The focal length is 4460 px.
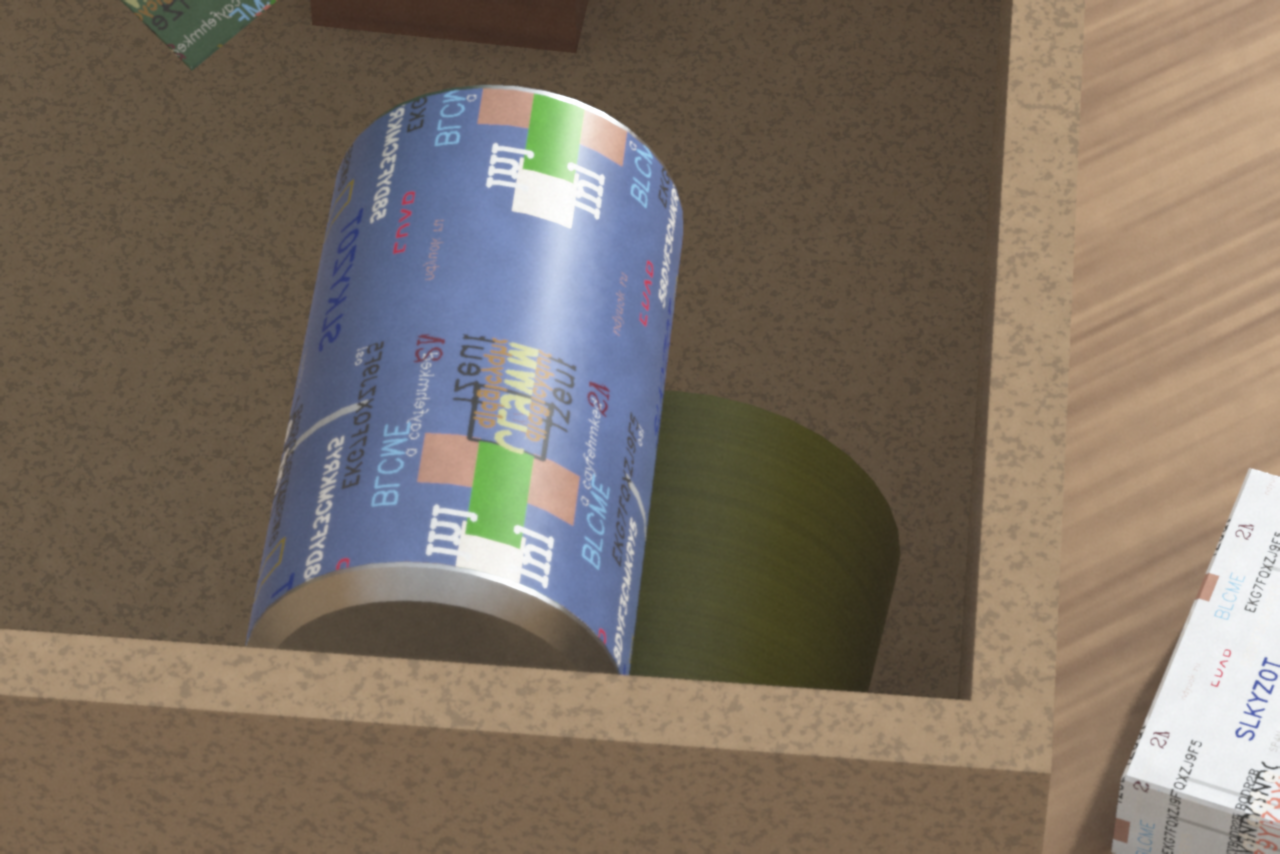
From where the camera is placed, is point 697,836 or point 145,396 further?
point 145,396

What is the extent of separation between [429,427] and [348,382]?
23mm

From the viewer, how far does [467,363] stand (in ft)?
2.534

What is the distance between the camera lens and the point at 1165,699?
2.889 feet

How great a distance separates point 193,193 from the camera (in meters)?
1.004

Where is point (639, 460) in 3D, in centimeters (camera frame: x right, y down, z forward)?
(0.0, 0.6, 78.7)

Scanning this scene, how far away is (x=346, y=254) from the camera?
0.805 meters

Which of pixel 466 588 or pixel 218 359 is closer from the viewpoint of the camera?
pixel 466 588

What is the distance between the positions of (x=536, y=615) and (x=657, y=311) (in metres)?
0.085

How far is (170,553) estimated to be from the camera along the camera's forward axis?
93.5 cm

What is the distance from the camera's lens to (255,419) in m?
0.960

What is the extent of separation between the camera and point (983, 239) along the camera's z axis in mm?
994

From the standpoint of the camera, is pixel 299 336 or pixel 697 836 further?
pixel 299 336

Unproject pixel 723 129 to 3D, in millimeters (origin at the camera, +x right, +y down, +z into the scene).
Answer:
(19, -68, 1016)

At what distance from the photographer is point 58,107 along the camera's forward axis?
102.2 centimetres

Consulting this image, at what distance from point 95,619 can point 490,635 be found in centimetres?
19.6

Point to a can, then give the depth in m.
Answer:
[478, 391], 0.769 m

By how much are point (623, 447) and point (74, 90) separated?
0.939 feet
